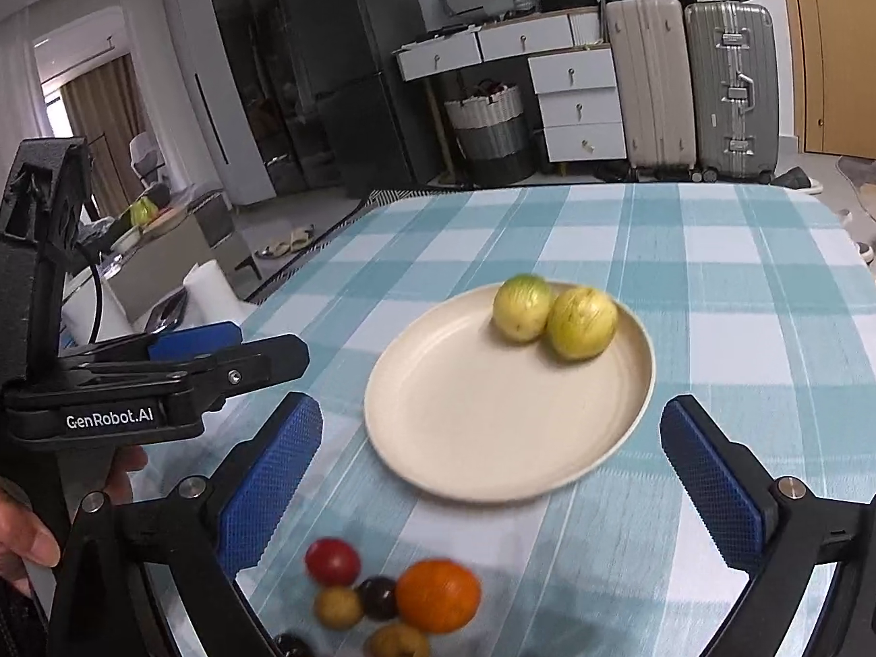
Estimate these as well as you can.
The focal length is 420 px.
To be placed on the plate located at (473, 416), does the red tomato located at (331, 560) have to go down or up in the frame? -> Up
To reach the red tomato located at (331, 560) in this image, which way should the yellow fruit located at (582, 322) go vertically? -> Down
Identify the direction, left or right, in which the yellow fruit located at (582, 322) must move to be horizontally centred in the picture. -> Left
From this view, does the yellow fruit located at (582, 322) appear narrower than 0.018 metres? -> Nope
The red tomato located at (331, 560) is the destination. Which way should the plate located at (473, 416) be pushed: left or right? -> Left
